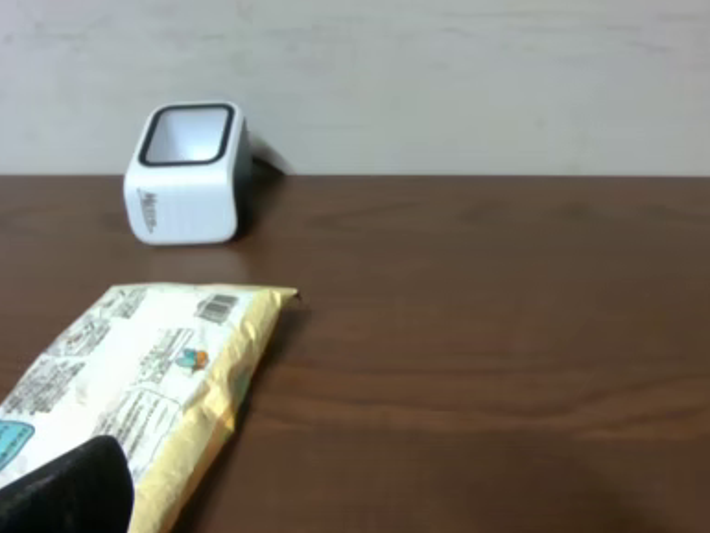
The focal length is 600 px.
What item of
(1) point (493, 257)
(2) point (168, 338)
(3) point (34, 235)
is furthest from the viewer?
(3) point (34, 235)

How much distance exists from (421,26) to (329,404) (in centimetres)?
34.8

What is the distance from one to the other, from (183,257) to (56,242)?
0.124 m

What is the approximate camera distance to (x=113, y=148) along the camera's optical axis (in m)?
0.642

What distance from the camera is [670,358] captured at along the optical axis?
336mm

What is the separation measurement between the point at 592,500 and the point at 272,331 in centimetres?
20.2

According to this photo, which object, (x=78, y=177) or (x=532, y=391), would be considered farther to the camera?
(x=78, y=177)

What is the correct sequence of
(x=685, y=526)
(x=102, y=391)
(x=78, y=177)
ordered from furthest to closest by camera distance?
(x=78, y=177), (x=102, y=391), (x=685, y=526)

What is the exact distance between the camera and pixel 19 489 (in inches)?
3.18

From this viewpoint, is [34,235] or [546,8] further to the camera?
[34,235]

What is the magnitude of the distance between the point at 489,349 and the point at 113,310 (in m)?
0.227

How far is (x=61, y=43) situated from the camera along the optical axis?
591 mm

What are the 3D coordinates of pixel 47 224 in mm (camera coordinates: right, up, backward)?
(-273, 38, -569)

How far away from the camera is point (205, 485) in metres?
0.300

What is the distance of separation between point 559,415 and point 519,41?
34.4 centimetres

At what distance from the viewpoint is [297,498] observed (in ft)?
0.941

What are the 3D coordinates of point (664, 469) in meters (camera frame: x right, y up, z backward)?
(0.150, -0.098, -0.273)

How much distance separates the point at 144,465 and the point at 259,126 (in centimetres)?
39.8

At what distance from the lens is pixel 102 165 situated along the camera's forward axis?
0.655 metres

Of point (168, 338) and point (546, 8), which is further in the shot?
point (546, 8)

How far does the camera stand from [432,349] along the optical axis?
368 millimetres

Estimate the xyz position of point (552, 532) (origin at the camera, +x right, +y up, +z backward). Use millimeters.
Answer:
(87, -117, -254)

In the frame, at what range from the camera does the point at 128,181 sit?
0.487m
